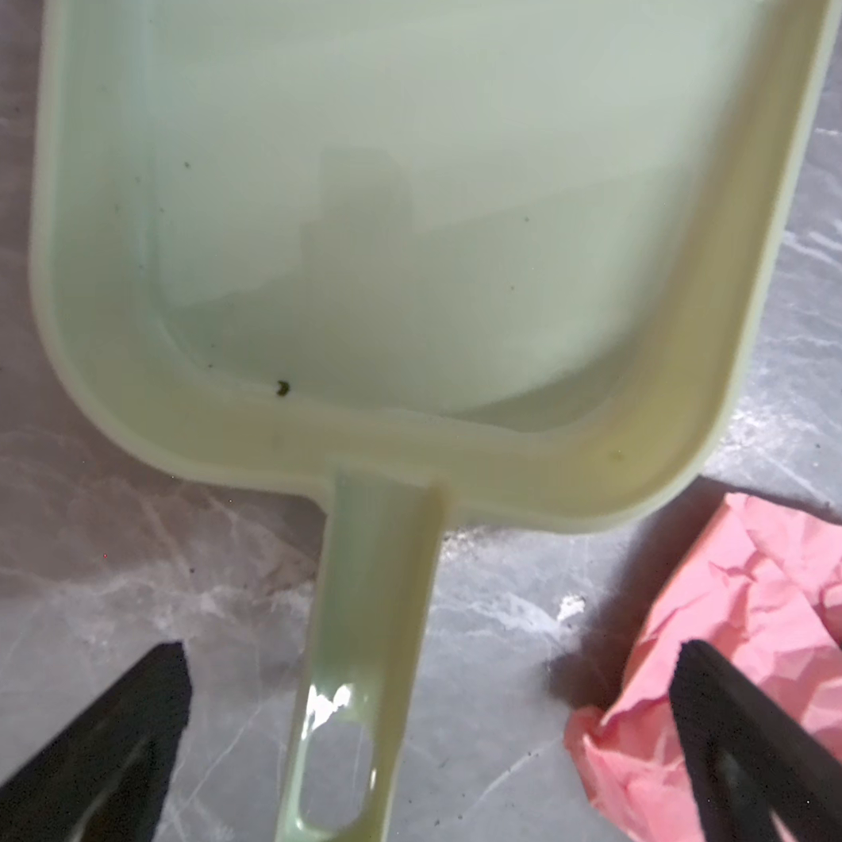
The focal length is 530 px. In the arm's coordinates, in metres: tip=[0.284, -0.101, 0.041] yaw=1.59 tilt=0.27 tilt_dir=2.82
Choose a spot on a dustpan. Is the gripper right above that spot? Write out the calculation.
Dustpan: at (431, 190)
Spot straight below the gripper: (425, 653)
Offset right in the picture ≈ 0.004 m
Offset up in the picture ≈ 0.080 m
Picture right, in the arm's axes = (cos(yaw), sin(yaw)) = (cos(1.59), sin(1.59)) = (-0.019, 1.000)
Picture up, in the arm's axes = (-sin(yaw), cos(yaw)) = (-1.000, -0.019)
Move = offset right * picture right + offset up * picture up = 0.004 * (-0.019, 1.000) + 0.080 * (-1.000, -0.019) = (-0.080, 0.002) m
Target = tip + move = (0.284, -0.101) + (-0.080, 0.002) = (0.204, -0.099) m
Length of the move = sqrt((-0.080)^2 + 0.002^2) = 0.080 m
Lined up (within 0.02 m)? 0.080 >= 0.02, so no
